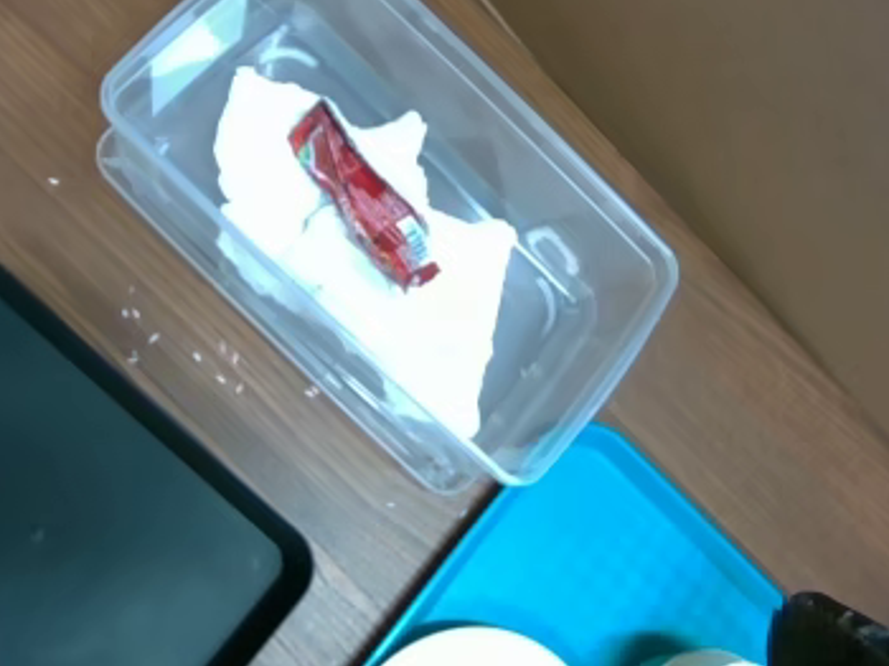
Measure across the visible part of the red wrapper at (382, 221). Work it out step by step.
Real span ≈ 13.5 cm
Edges: (299, 122), (429, 278)
Span in pixels = √((429 - 299)² + (278 - 122)²) = 203 px
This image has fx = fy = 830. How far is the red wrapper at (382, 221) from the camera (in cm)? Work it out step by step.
Distance = focal length × real span / span in pixels = 830 × 13.5 / 203 = 55.2 cm
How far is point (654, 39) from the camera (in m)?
0.556
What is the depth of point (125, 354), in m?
0.499
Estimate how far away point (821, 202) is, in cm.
55.2
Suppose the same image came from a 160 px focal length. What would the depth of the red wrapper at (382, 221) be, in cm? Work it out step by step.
Distance = focal length × real span / span in pixels = 160 × 13.5 / 203 = 10.6 cm
